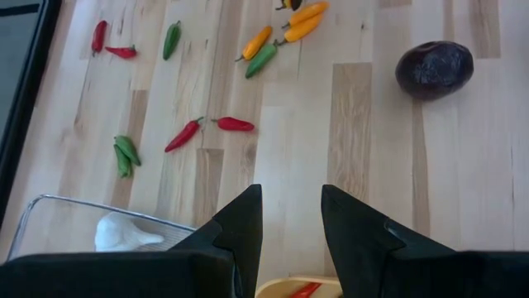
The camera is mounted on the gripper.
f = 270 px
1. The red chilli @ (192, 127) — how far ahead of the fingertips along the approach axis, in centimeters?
roughly 24.5 centimeters
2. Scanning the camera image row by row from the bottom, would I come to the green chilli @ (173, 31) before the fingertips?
no
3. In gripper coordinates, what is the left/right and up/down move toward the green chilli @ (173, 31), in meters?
0.148 meters to the left, 0.087 meters up
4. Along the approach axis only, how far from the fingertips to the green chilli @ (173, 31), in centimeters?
roughly 33.1 centimeters
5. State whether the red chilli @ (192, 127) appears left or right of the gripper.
left
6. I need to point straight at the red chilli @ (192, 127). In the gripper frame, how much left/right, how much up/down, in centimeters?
11.0 centimeters to the left, 3.5 centimeters down
